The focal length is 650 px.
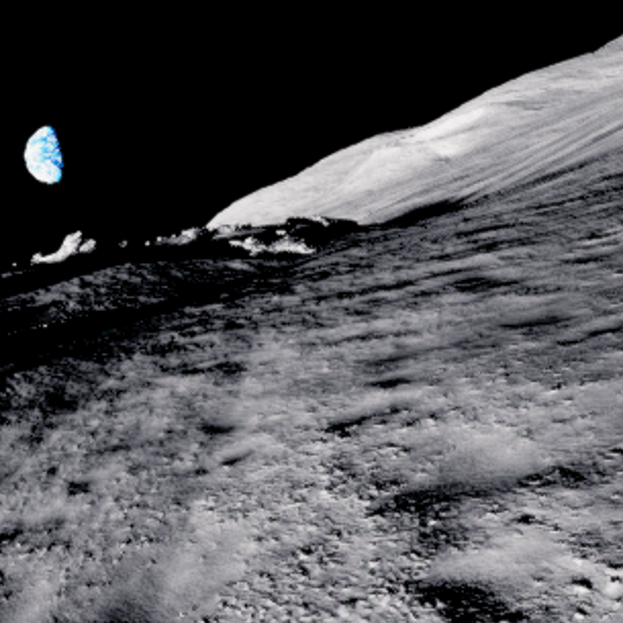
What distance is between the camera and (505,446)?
17.4 ft

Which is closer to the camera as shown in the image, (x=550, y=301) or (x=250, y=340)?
(x=550, y=301)

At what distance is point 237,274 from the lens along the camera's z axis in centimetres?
2791

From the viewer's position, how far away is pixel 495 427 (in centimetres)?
564

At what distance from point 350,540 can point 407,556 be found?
56 cm

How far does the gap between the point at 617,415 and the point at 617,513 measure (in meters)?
1.19

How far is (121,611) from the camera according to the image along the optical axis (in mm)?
5095

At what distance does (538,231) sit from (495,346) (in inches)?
322

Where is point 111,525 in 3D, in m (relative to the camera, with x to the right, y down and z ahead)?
(-2.12, 2.22, 6.73)

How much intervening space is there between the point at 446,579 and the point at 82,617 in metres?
2.95

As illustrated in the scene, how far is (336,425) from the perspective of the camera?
7128mm

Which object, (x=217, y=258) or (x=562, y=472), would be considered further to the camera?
(x=217, y=258)

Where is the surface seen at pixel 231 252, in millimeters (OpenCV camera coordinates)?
(-4556, -3291, 35414)

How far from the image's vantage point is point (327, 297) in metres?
15.7

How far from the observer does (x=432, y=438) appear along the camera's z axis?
5.93 m

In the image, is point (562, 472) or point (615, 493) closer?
point (615, 493)

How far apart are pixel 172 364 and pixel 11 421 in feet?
11.2

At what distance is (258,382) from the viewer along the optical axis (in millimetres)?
10310

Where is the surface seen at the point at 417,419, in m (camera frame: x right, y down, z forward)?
(0.94, 1.00, 6.43)

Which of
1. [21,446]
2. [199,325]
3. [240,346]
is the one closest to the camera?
[21,446]

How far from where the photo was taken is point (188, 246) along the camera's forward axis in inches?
2190

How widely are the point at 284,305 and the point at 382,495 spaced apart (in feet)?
37.9

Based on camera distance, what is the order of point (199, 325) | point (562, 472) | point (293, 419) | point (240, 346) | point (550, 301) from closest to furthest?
point (562, 472) < point (293, 419) < point (550, 301) < point (240, 346) < point (199, 325)
